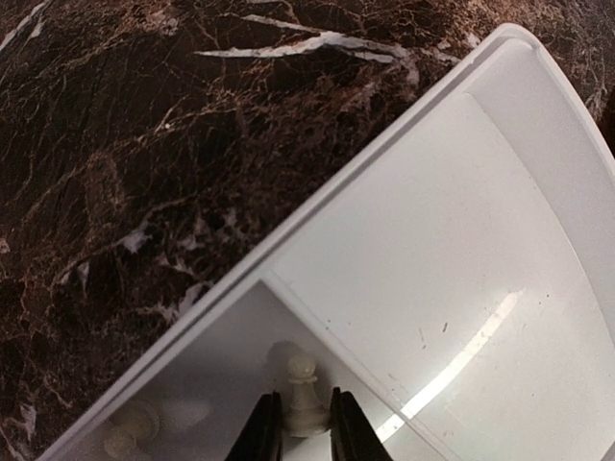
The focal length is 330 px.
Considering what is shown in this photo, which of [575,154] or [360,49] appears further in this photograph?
[360,49]

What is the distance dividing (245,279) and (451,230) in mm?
69

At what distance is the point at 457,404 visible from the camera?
102mm

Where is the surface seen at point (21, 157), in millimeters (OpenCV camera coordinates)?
(-106, -29, 93)

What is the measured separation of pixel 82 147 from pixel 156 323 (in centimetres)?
6.6

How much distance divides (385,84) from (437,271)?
0.068 m

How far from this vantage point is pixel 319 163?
104 mm

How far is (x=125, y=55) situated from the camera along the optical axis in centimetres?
9.9

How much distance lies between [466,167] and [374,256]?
0.047 m

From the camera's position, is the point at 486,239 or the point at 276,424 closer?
the point at 276,424

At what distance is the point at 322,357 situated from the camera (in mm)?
98

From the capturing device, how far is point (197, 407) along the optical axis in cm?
9.4

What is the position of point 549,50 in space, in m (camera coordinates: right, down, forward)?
(0.131, -0.095, 0.120)

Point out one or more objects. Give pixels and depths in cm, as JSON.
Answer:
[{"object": "small white pawn", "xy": [301, 370], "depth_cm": 9.3}]

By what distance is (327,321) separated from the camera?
98mm

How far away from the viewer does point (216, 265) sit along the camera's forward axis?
100 mm

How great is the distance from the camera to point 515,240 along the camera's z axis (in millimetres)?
106
